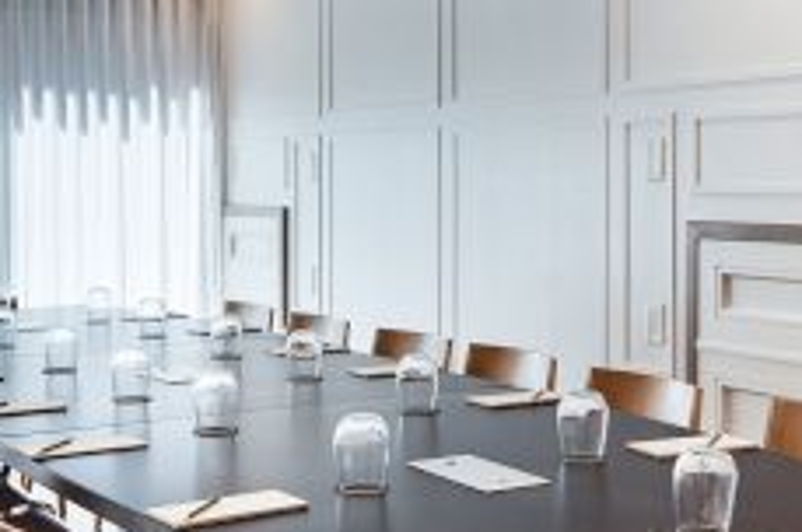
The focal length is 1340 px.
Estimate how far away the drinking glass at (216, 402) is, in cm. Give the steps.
Edges: (217, 369), (217, 436)
Actual size ≈ 14.9 cm
Size in the image = 436 - 369 = 67 px
Depth = focal length * actual size / size in the image = 1340 * 14.9 / 67 = 298.0 cm
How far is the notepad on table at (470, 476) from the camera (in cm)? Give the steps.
Edges: (410, 463), (548, 479)
Actual size ≈ 26.5 cm
Size in the image = sqrt((548 - 410)^2 + (479 - 463)^2) = 139 px
Depth = focal length * actual size / size in the image = 1340 * 26.5 / 139 = 255.5 cm
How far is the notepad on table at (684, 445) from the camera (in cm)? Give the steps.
Edges: (632, 452), (756, 439)
Actual size ≈ 25.9 cm
Size in the image = sqrt((756 - 632)^2 + (452 - 439)^2) = 125 px
Depth = focal length * actual size / size in the image = 1340 * 25.9 / 125 = 277.6 cm
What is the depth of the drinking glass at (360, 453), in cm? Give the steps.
Edges: (360, 412), (360, 496)
Actual size ≈ 15.1 cm
Size in the image = 496 - 412 = 84 px
Depth = focal length * actual size / size in the image = 1340 * 15.1 / 84 = 240.9 cm
